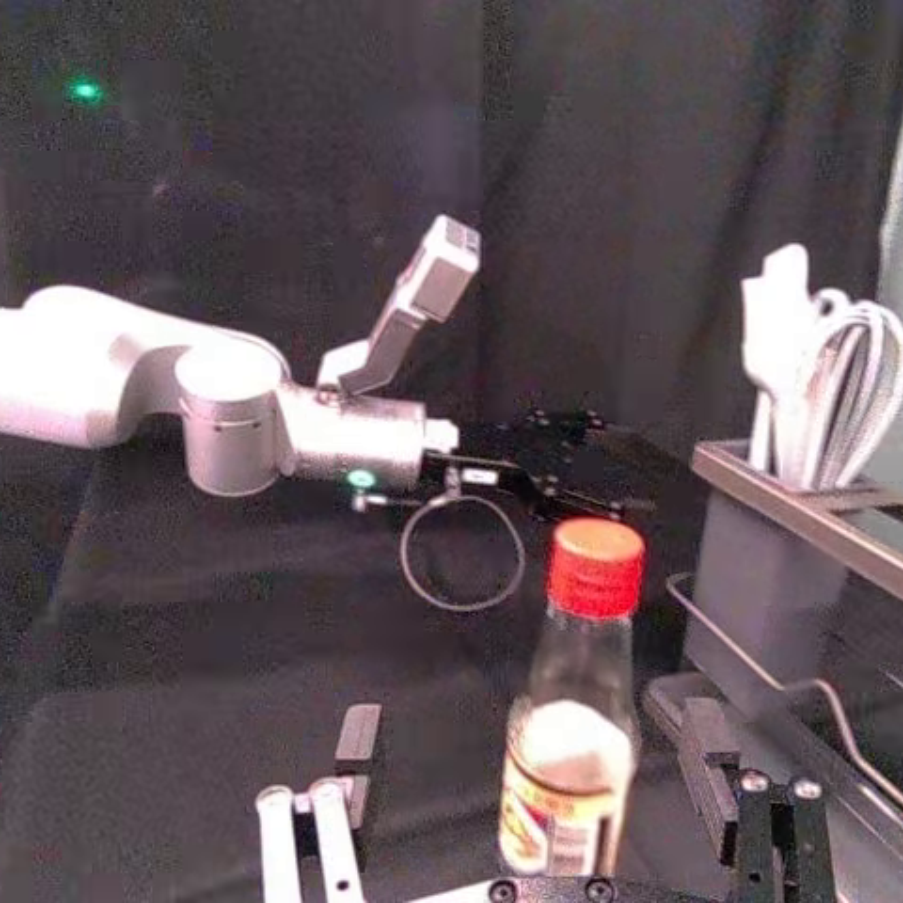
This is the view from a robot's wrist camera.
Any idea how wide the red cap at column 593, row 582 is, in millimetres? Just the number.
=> 28
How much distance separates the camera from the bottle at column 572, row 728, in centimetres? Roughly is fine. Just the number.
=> 24
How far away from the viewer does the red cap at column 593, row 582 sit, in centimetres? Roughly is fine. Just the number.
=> 23
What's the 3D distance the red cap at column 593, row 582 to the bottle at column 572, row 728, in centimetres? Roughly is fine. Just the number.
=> 5
